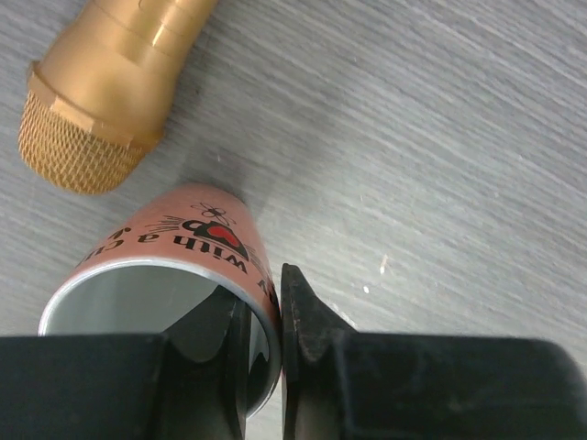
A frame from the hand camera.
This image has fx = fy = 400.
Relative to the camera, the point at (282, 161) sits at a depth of 18 cm.
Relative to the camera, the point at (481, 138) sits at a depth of 18 cm.
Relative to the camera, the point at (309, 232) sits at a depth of 20 cm.
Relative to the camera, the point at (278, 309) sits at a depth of 12 cm.
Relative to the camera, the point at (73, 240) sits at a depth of 19 cm.
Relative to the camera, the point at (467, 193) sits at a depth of 19 cm.
